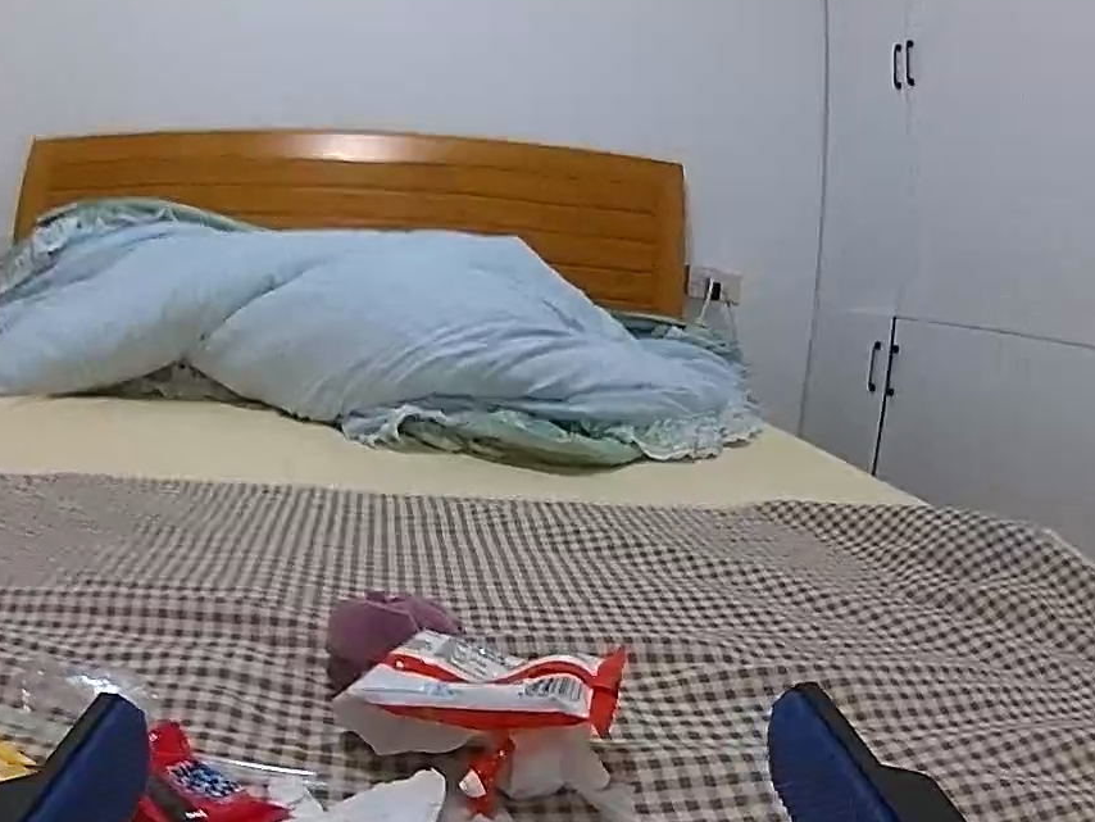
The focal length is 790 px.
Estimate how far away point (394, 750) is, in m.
0.360
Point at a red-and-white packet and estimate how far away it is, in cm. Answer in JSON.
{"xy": [493, 680], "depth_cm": 36.6}
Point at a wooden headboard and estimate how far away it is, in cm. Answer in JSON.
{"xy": [351, 186], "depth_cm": 183.6}
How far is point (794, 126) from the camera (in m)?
1.920
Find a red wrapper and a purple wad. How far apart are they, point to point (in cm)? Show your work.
Red wrapper: pixel (198, 795), depth ≈ 30.2 cm
Purple wad: pixel (384, 625), depth ≈ 41.5 cm
Gap in the image plane ≈ 8.9 cm
Depth gap = 41.5 - 30.2 = 11.3 cm
Straight-line distance = √(gap in the image plane² + depth gap²) = √(8.9² + 11.3²) = 14.4 cm
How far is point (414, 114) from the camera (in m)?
1.872
